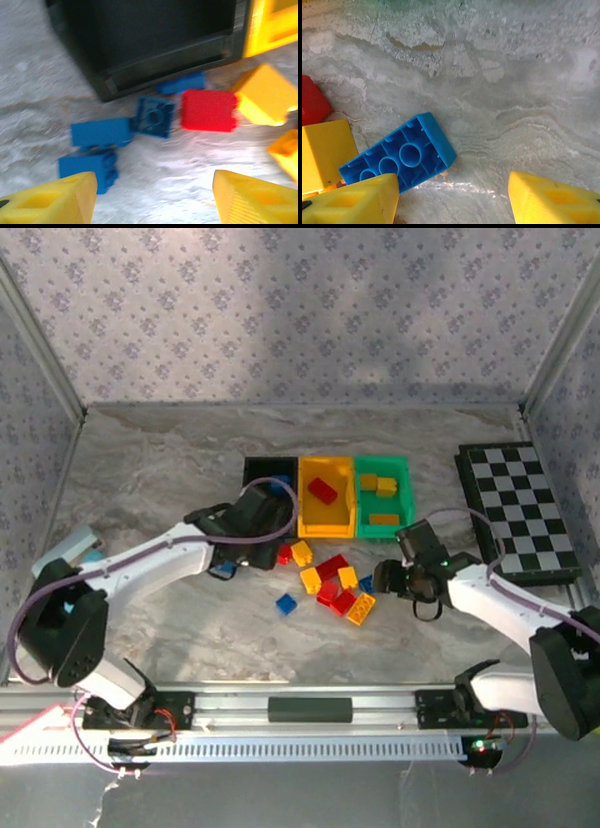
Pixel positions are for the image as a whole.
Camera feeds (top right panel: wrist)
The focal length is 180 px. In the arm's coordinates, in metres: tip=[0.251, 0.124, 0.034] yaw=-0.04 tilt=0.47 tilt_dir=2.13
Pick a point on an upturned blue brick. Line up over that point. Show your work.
Upturned blue brick: at (400, 156)
Where the gripper would land: (462, 166)
Gap right in the image: about -0.028 m
Gap up in the image: about 0.012 m
Image right, in the arm's axes = (cos(yaw), sin(yaw)) = (cos(-0.04), sin(-0.04)) = (0.999, -0.040)
Image up, in the arm's axes = (-sin(yaw), cos(yaw)) = (0.040, 0.999)
Move = gap right * image right + gap up * image up = -0.028 * (0.999, -0.040) + 0.012 * (0.040, 0.999) = (-0.027, 0.013) m
Goal = tip + move = (0.251, 0.124) + (-0.027, 0.013) = (0.224, 0.137) m
Length of the move = sqrt((-0.027)^2 + 0.013^2) = 0.030 m
Lined up before moving (within 0.02 m)? 0.030 >= 0.02, so no
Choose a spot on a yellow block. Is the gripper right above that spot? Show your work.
Yellow block: at (325, 147)
Where the gripper would land: (462, 166)
Gap right in the image: about -0.081 m
Gap up in the image: about 0.015 m
Image right, in the arm's axes = (cos(yaw), sin(yaw)) = (cos(-0.04), sin(-0.04)) = (0.999, -0.040)
Image up, in the arm's axes = (-sin(yaw), cos(yaw)) = (0.040, 0.999)
Move = gap right * image right + gap up * image up = -0.081 * (0.999, -0.040) + 0.015 * (0.040, 0.999) = (-0.080, 0.018) m
Goal = tip + move = (0.251, 0.124) + (-0.080, 0.018) = (0.171, 0.142) m
Length of the move = sqrt((-0.080)^2 + 0.018^2) = 0.082 m
Lined up (within 0.02 m)? 0.082 >= 0.02, so no
